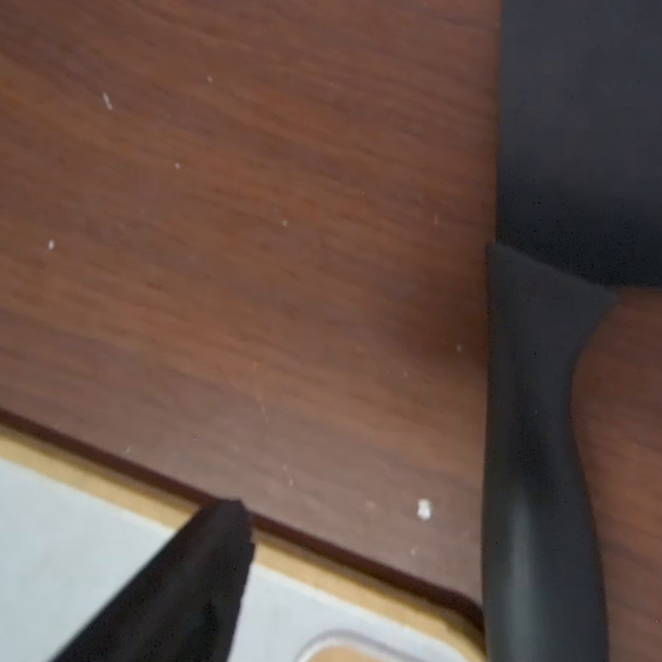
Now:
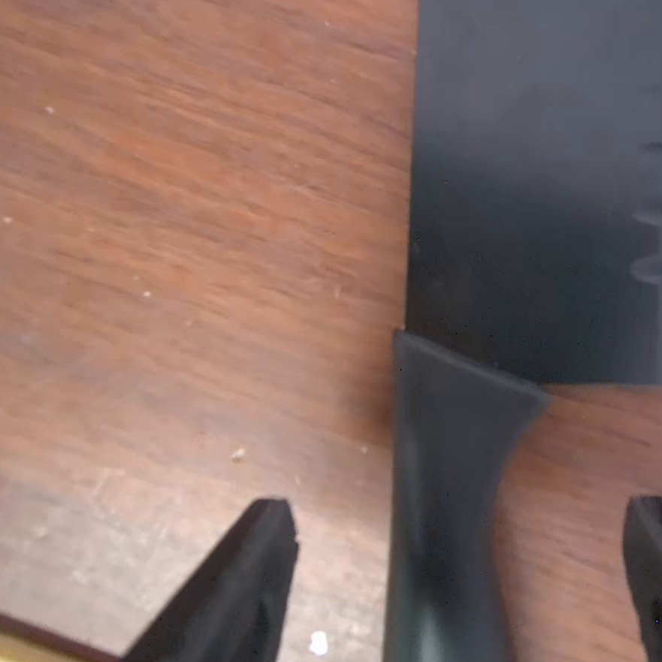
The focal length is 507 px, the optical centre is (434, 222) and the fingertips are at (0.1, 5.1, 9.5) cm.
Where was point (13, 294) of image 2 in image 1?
[182, 224]
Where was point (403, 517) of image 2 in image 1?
[496, 401]
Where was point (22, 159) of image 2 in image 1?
[188, 118]
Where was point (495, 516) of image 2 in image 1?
[572, 403]
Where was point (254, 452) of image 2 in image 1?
[370, 349]
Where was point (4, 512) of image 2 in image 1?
[174, 397]
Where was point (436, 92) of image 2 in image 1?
[518, 52]
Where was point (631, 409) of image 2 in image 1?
out of view
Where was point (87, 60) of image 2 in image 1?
[238, 39]
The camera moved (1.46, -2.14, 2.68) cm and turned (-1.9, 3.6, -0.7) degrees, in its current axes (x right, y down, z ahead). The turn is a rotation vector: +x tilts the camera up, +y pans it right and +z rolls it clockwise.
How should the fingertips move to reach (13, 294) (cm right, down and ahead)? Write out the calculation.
Match in image 1: (182, 224)
Lens distortion: small
Without the rotation = (182, 224) rotated by (1.9, -3.6, 0.7) degrees = (141, 204)
Parallax in x = 141 - 13 = 128 px
Pixels from centre = 141 - 434 = -293 px
Depth = (focal length * move right - pixels from centre * move ahead) / parallax = (507 * 1.46 - (-293) * 2.68) / 128 = (740.22 - (-785.24)) / 128 = 1525.46 / 128 = 11.9 cm
Right of the camera = (x - centre x) * depth / focal length = (13 - 434) * 11.9 / 507 = -9.9 cm
Down from the camera = (y - centre y) * depth / focal length = (294 - 222) * 11.9 / 507 = 1.7 cm
Offset = (right, down, depth) - fingertips = (-9.9, 1.7, 11.9) - (0.1, 5.1, 9.5) = (-10.0, -3.4, 2.4) cm
Between the fingers? no
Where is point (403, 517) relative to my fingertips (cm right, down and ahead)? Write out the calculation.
Match in image 1: (496, 401)
Lens distortion: small
Without the rotation = (496, 401) rotated by (1.9, -3.6, 0.7) degrees = (461, 382)
Parallax in y = 382 - 517 = -135 px
Pixels from centre = 382 - 222 = 160 px
Depth = (focal length * move down - pixels from centre * move ahead) / parallax = (507 * (-2.14) - 160 * 2.68) / (-135) = (-1084.98 - 428.8) / (-135) = -1513.78 / (-135) = 11.2 cm
Right of the camera ≈ -0.7 cm
Down from the camera ≈ 6.1 cm
Offset = (right, down, depth) - fingertips = (-0.7, 6.1, 11.2) - (0.1, 5.1, 9.5) = (-0.8, 1.0, 1.7) cm
Between the fingers? maybe
